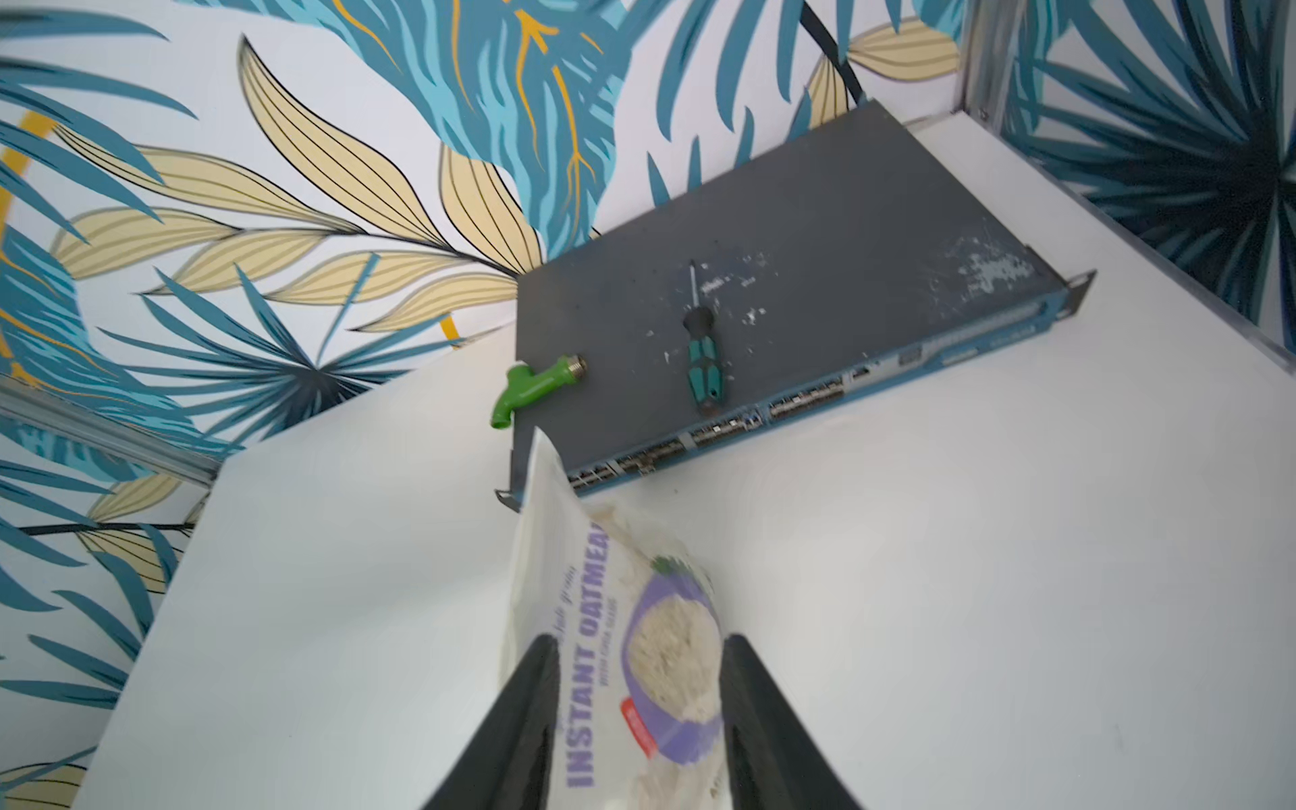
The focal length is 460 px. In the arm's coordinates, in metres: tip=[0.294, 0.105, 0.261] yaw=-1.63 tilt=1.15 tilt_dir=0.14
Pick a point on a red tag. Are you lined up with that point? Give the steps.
Red tag: at (645, 740)
Spot straight below the gripper: (802, 729)
Gap right in the image: about -0.052 m
Gap up in the image: about -0.009 m
Image right, in the arm's axes = (cos(yaw), sin(yaw)) = (cos(-1.63), sin(-1.63)) = (-0.059, -0.998)
Image up, in the arm's axes = (-sin(yaw), cos(yaw)) = (0.998, -0.059)
Move = gap right * image right + gap up * image up = -0.052 * (-0.059, -0.998) + (-0.009) * (0.998, -0.059) = (-0.006, 0.052) m
Goal = tip + move = (0.294, 0.105) + (-0.006, 0.052) = (0.288, 0.157) m
Distance to move = sqrt((-0.006)^2 + 0.052^2) = 0.052 m
Lined up (within 0.02 m)? 0.052 >= 0.02, so no
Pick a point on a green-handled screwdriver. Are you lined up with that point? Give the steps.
Green-handled screwdriver: at (699, 318)
Spot straight below the gripper: (802, 729)
Gap right in the image: about -0.021 m
Gap up in the image: about 0.268 m
Image right, in the arm's axes = (cos(yaw), sin(yaw)) = (cos(-1.63), sin(-1.63)) = (-0.059, -0.998)
Image up, in the arm's axes = (-sin(yaw), cos(yaw)) = (0.998, -0.059)
Move = gap right * image right + gap up * image up = -0.021 * (-0.059, -0.998) + 0.268 * (0.998, -0.059) = (0.269, 0.005) m
Goal = tip + move = (0.294, 0.105) + (0.269, 0.005) = (0.563, 0.110) m
Distance to move = sqrt(0.269^2 + 0.005^2) = 0.269 m
Lined up (within 0.02 m)? 0.269 >= 0.02, so no
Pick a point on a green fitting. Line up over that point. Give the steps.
Green fitting: at (533, 386)
Spot straight below the gripper: (802, 729)
Gap right in the image: about -0.189 m
Gap up in the image: about 0.253 m
Image right, in the arm's axes = (cos(yaw), sin(yaw)) = (cos(-1.63), sin(-1.63)) = (-0.059, -0.998)
Image up, in the arm's axes = (-sin(yaw), cos(yaw)) = (0.998, -0.059)
Move = gap right * image right + gap up * image up = -0.189 * (-0.059, -0.998) + 0.253 * (0.998, -0.059) = (0.264, 0.174) m
Goal = tip + move = (0.294, 0.105) + (0.264, 0.174) = (0.558, 0.279) m
Distance to move = sqrt(0.264^2 + 0.174^2) = 0.316 m
Lined up already (within 0.02 m)? 0.316 >= 0.02, so no
